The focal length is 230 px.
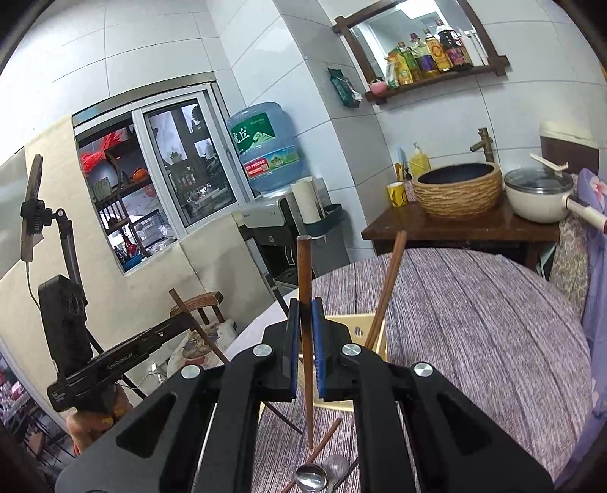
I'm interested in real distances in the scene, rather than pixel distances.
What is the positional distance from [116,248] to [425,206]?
4.495 feet

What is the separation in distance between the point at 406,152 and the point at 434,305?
3.005 ft

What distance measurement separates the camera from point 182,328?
0.635ft

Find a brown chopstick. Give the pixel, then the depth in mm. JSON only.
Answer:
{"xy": [327, 436], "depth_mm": 252}

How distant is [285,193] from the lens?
907mm

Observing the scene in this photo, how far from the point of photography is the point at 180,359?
0.703 m

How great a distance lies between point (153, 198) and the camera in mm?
977

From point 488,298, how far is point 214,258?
3.458ft

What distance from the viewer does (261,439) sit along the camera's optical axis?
0.898 feet

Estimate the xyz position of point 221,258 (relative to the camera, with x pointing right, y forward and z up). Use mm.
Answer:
(-394, 1068, -65)

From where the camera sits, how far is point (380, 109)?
102.8cm

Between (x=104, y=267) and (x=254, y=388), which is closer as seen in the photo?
(x=254, y=388)

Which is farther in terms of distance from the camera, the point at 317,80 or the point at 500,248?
the point at 317,80

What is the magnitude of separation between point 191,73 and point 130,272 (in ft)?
3.423

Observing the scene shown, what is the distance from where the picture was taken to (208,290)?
1.016 meters

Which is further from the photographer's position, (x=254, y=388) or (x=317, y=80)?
(x=317, y=80)

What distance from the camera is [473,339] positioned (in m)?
0.298

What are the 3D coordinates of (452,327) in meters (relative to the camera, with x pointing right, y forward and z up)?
(0.270, 0.345, -0.152)
